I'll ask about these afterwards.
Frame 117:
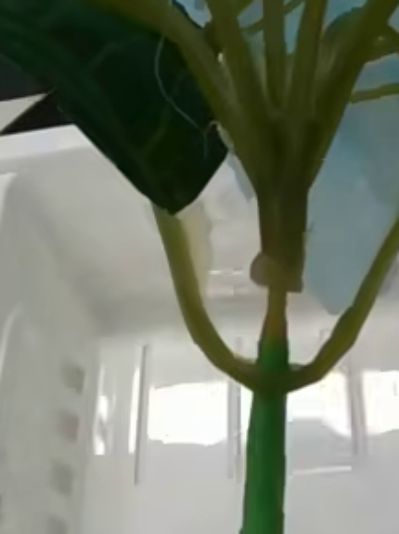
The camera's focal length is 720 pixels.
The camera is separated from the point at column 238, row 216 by 36.3 centimeters.
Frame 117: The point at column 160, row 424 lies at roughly 36.7 centimeters from the camera.
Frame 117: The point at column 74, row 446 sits 35.7 centimeters from the camera.
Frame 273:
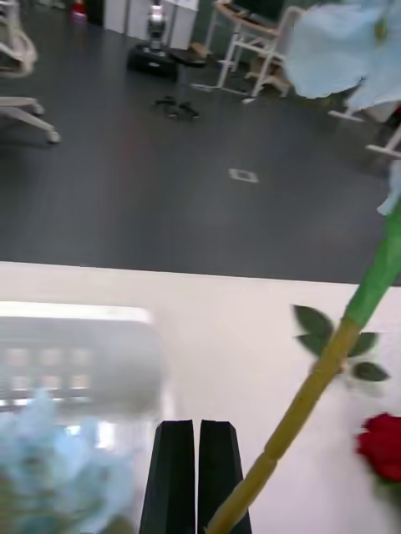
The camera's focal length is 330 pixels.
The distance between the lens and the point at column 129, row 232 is 166.8 centimeters.
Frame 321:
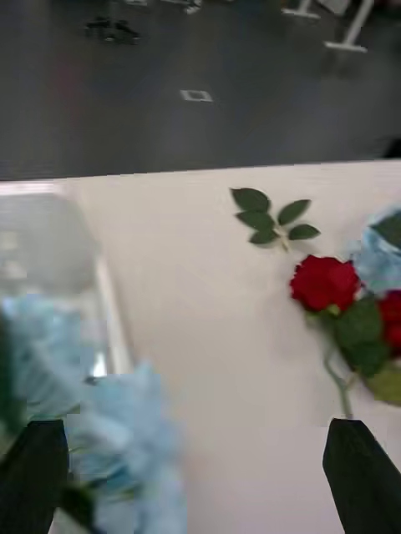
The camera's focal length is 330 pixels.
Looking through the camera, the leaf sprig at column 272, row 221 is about 49.0 centimeters away.
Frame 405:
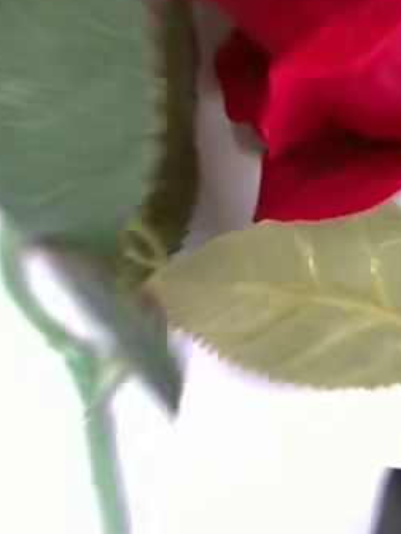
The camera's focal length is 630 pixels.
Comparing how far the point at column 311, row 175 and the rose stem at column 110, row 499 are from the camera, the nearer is the point at column 311, row 175.
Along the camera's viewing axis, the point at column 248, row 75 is 12.4 centimeters out.
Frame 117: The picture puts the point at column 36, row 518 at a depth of 31.5 centimeters.
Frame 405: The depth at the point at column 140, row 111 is 7.5 centimeters.
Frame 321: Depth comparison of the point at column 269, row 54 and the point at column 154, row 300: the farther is the point at column 269, row 54.
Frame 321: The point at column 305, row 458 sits 30.0 centimeters from the camera.
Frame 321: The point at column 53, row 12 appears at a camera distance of 276.8 centimeters.
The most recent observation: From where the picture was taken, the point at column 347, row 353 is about 13.7 centimeters away.
